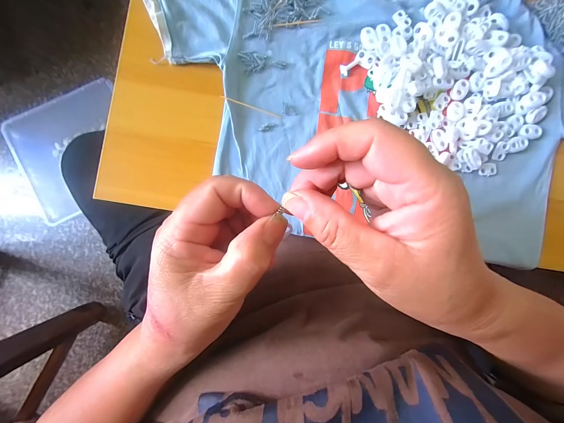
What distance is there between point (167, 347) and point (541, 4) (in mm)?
458

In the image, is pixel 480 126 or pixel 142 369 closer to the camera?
pixel 142 369

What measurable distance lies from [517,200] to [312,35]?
0.267m

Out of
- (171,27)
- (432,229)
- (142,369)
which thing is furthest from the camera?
(171,27)

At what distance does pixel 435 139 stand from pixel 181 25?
0.892ft

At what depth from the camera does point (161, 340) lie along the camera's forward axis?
0.455 ft

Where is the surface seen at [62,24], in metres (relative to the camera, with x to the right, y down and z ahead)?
(-0.790, -0.675, 0.873)

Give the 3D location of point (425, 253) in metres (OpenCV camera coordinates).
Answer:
(0.063, 0.018, 0.106)

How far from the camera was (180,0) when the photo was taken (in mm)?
235

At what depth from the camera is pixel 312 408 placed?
12.6cm

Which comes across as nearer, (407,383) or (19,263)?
(407,383)

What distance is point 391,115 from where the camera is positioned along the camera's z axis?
23.8cm

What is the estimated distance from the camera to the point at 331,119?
243 mm

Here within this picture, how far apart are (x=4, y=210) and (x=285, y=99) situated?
1.004m

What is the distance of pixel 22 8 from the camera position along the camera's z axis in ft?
2.607

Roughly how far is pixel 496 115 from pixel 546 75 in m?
0.059

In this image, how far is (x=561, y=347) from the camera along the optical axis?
153 millimetres

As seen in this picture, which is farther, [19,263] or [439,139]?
[19,263]

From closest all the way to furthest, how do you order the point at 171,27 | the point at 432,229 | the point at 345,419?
the point at 432,229 → the point at 345,419 → the point at 171,27

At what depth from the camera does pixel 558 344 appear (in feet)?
0.501

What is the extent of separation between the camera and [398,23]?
244 mm

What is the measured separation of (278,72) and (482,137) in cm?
21.2

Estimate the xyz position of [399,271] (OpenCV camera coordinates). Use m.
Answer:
(0.053, 0.027, 0.110)
